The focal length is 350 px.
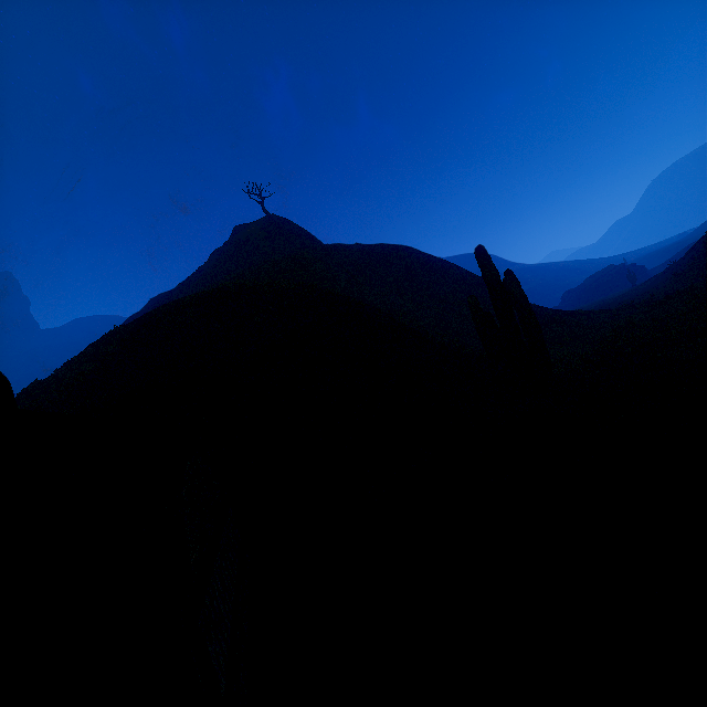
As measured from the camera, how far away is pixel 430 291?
26625mm

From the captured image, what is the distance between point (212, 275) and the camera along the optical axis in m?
32.0

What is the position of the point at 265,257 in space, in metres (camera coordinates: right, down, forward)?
(-7.29, -7.93, 29.34)

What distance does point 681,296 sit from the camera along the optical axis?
1716 cm

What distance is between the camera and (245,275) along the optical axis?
20.3 metres

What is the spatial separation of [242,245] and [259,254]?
4.96 meters

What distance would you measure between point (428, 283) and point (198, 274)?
77.5 feet

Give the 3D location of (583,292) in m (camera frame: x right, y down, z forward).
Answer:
(45.08, -12.00, 69.19)

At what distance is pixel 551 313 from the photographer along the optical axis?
949 inches

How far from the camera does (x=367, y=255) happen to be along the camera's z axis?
1094 inches

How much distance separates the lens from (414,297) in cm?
2619

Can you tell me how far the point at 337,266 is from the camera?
23.2 m

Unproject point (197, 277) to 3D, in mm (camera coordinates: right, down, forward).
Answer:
(-15781, -7639, 35688)

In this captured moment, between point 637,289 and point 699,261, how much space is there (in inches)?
546

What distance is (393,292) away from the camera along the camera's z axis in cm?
2627

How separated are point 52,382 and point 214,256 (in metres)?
26.7

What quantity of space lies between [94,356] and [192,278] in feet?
87.2
